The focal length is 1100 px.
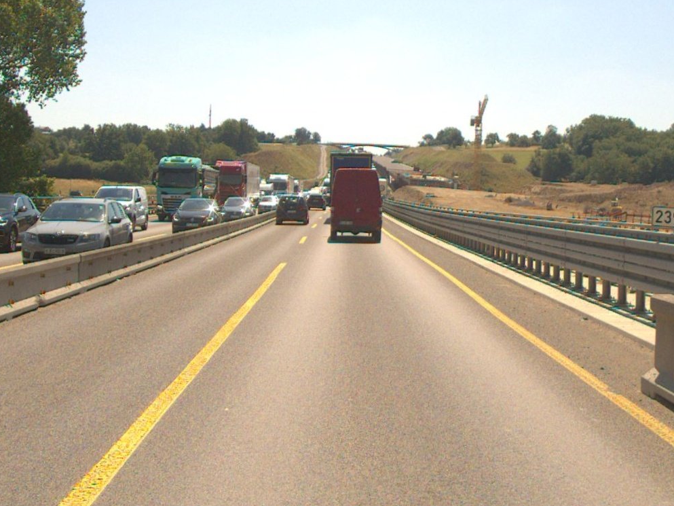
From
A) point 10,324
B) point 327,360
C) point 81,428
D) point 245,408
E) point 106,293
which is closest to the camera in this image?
point 81,428

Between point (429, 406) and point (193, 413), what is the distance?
181 cm

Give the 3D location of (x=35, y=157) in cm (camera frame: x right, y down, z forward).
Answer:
(-2118, -642, 7698)

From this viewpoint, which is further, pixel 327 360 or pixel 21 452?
pixel 327 360

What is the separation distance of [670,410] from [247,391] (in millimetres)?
3305

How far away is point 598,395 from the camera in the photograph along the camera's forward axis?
29.6 ft

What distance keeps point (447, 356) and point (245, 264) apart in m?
14.8

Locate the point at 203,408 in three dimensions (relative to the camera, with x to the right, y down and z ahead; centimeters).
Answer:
(-98, 110, 818)

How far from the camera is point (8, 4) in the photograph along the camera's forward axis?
73.1 meters

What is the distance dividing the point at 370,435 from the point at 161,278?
45.6 ft

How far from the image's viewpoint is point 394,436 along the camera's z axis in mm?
7380

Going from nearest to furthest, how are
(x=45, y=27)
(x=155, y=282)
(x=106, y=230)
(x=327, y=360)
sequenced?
(x=327, y=360) → (x=155, y=282) → (x=106, y=230) → (x=45, y=27)

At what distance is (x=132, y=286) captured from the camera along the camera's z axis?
1909 cm

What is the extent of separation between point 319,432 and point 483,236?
2365 cm

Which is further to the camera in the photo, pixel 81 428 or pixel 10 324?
pixel 10 324

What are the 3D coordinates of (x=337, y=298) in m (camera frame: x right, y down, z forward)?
(0.00, 0.68, 17.44)

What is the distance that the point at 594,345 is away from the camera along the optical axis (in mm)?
12123

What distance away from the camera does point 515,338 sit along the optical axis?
501 inches

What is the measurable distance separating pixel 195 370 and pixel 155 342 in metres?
1.90

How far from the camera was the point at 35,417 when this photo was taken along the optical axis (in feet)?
25.4

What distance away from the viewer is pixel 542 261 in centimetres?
2346

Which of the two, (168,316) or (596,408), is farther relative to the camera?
(168,316)

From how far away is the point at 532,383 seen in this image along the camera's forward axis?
9709 millimetres
